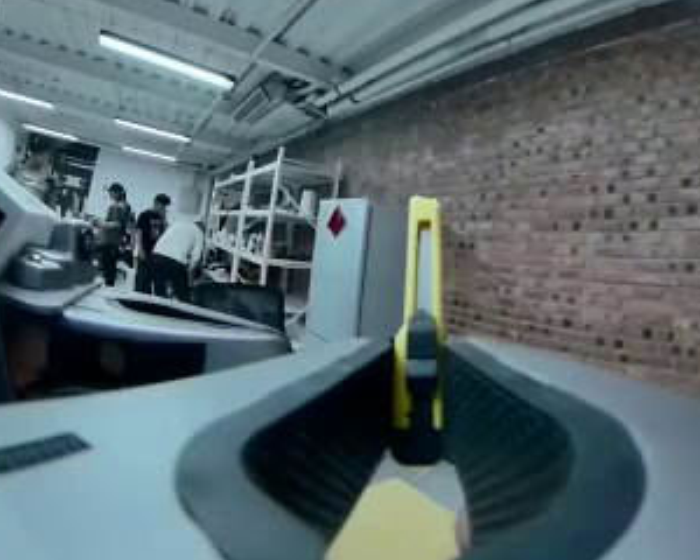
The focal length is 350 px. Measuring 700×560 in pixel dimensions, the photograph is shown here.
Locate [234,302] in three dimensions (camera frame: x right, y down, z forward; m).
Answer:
(-0.565, 0.121, 1.810)

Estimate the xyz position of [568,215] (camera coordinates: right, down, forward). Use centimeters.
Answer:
(98.8, -24.5, 140.5)

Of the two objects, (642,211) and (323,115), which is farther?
(323,115)

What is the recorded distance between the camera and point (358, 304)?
6.090 feet

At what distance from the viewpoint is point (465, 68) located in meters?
1.856

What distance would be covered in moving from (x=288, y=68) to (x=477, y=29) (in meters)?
1.640

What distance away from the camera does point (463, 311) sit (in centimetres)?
195.8

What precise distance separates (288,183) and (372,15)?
183.5 centimetres

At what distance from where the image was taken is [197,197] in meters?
5.334

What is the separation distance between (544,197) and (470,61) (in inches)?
38.86

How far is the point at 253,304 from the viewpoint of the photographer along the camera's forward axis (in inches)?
73.19

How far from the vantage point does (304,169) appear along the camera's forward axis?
2869 mm

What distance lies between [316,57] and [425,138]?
4.304ft

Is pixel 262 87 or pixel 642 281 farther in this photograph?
pixel 262 87

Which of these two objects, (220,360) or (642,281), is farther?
(642,281)

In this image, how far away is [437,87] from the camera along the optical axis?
6.829 feet

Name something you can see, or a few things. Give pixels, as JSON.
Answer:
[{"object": "knife", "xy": [418, 295]}]

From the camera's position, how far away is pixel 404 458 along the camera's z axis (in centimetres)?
11.4
